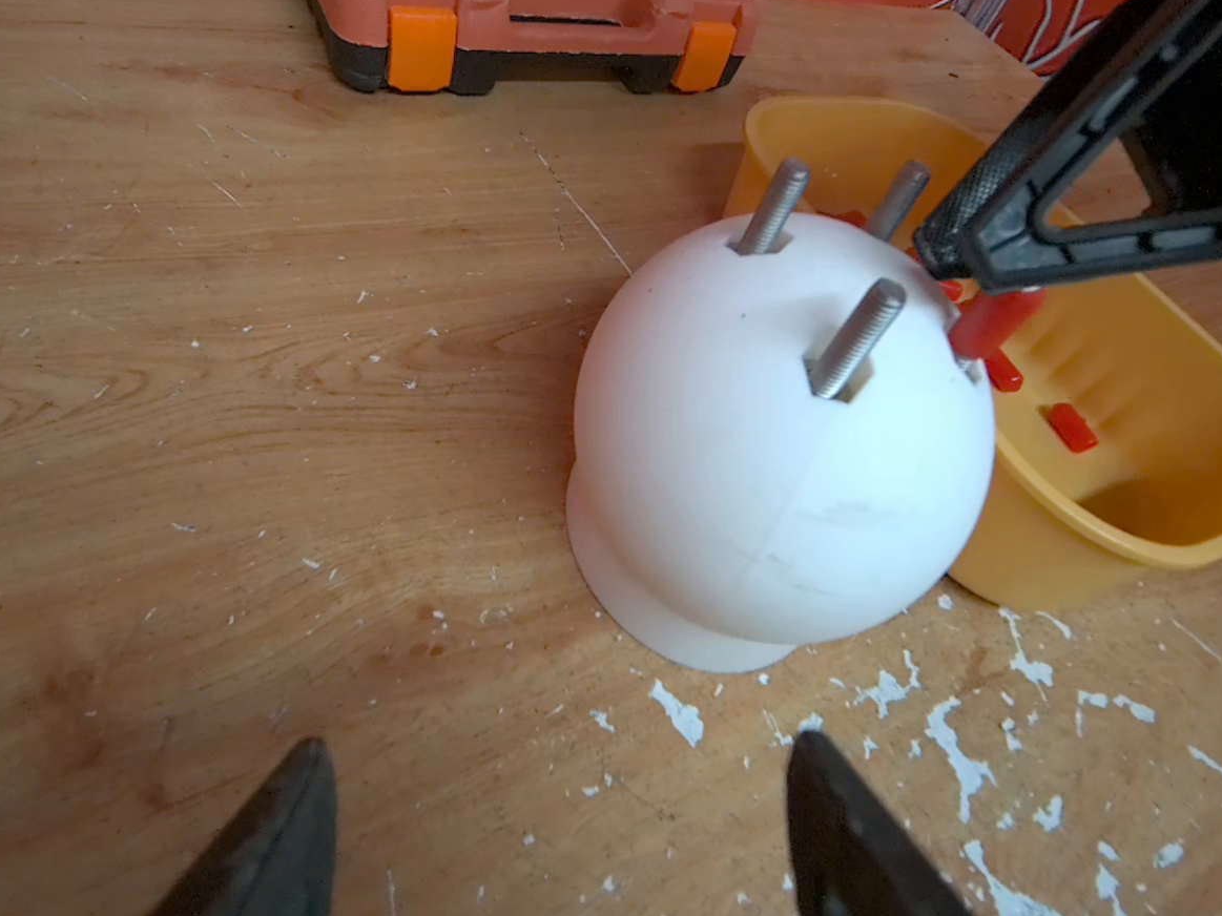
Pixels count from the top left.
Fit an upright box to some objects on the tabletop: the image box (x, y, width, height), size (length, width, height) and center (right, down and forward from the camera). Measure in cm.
- white ball: [567, 214, 428, 457]; [9.6, 6.5, 11.7]; [3.3, 0.6, 20.3] cm

